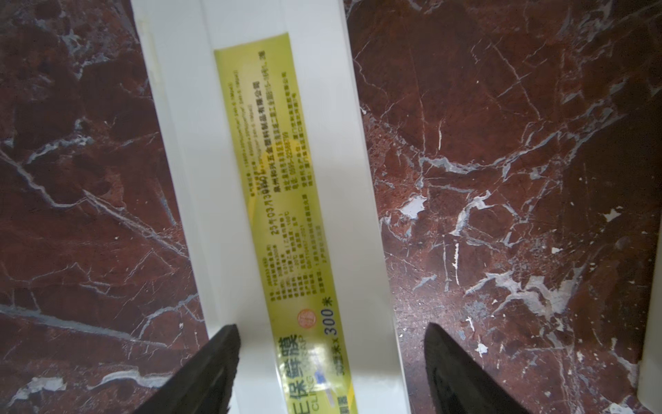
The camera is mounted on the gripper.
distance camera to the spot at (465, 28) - 17 cm.
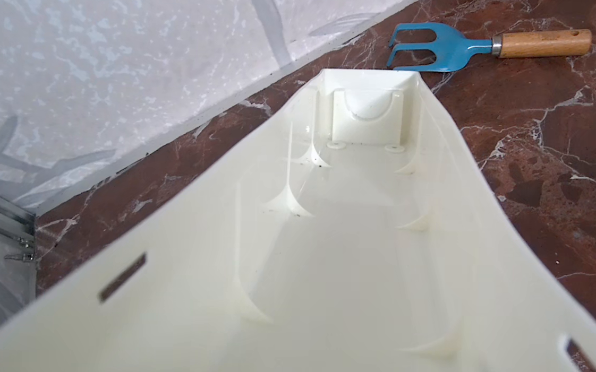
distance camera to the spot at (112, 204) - 42 cm.
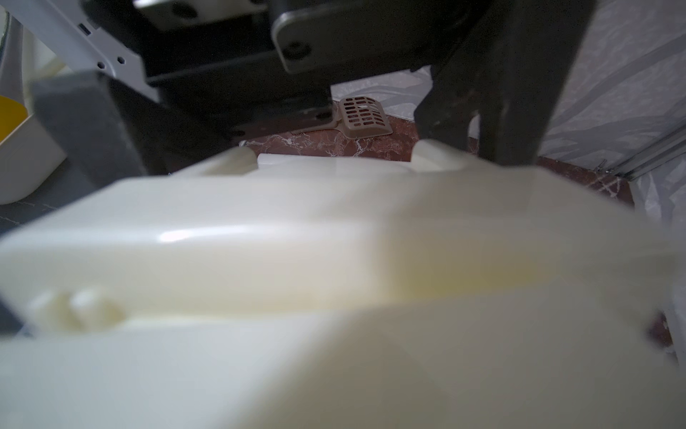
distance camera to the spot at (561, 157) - 52 cm.
